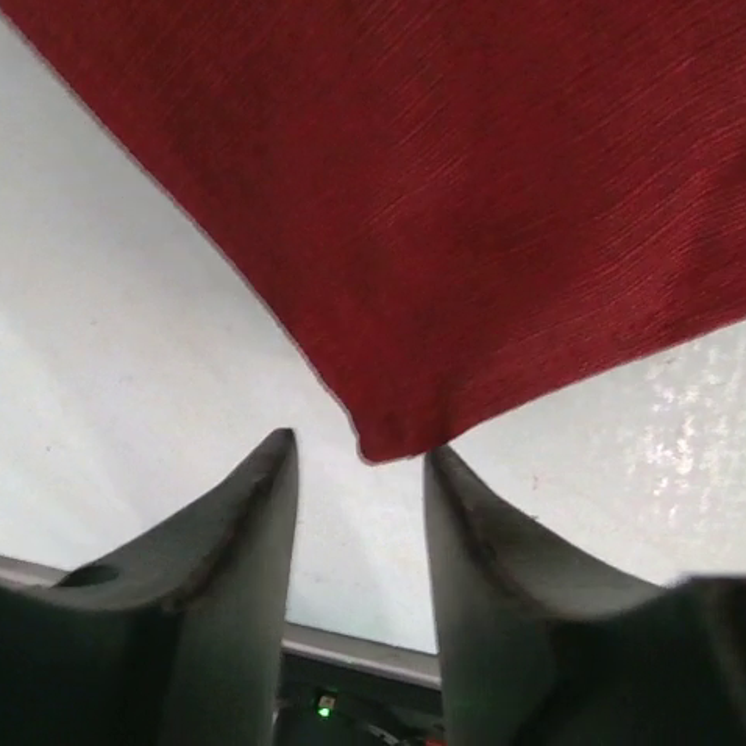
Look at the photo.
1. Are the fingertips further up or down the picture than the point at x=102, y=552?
up
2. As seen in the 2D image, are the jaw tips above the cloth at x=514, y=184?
no
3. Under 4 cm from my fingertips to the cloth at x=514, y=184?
no
